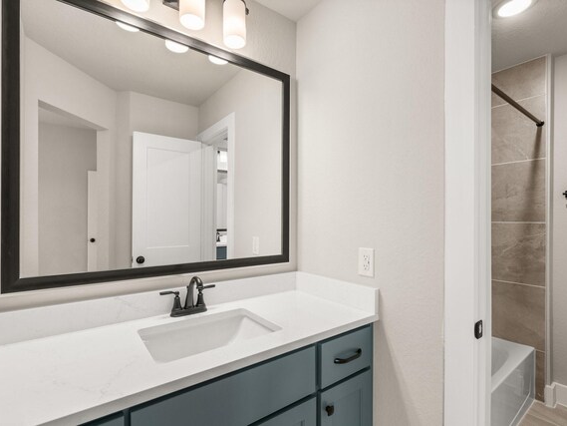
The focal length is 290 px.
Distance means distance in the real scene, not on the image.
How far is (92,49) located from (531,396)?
10.6 ft

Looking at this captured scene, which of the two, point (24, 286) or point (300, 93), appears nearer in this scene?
point (24, 286)

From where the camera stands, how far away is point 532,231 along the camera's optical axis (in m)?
2.14

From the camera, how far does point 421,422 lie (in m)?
1.09

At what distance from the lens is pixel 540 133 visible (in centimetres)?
211

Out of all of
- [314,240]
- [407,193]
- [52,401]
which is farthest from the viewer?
[314,240]

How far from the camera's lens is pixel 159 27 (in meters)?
1.21

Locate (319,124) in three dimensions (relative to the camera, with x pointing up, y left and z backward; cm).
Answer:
(46, -19, -151)

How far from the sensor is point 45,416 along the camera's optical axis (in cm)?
57

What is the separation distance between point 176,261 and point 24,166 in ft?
2.07

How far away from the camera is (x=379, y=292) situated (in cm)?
123

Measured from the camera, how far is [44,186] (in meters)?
0.98

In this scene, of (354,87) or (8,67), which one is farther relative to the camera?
(354,87)

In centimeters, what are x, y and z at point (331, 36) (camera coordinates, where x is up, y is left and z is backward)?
(88, -24, -145)

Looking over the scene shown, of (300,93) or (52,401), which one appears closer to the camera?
(52,401)

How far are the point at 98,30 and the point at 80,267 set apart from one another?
902mm

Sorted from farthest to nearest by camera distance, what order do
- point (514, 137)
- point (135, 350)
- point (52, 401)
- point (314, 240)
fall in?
1. point (514, 137)
2. point (314, 240)
3. point (135, 350)
4. point (52, 401)

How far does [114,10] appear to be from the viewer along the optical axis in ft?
3.63

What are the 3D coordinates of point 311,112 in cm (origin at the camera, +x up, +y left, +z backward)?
(54, -15, -157)

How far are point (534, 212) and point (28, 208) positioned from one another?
2.91m

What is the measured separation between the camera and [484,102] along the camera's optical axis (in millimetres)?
991

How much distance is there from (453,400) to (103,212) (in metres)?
1.43

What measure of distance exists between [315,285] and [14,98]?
1402mm
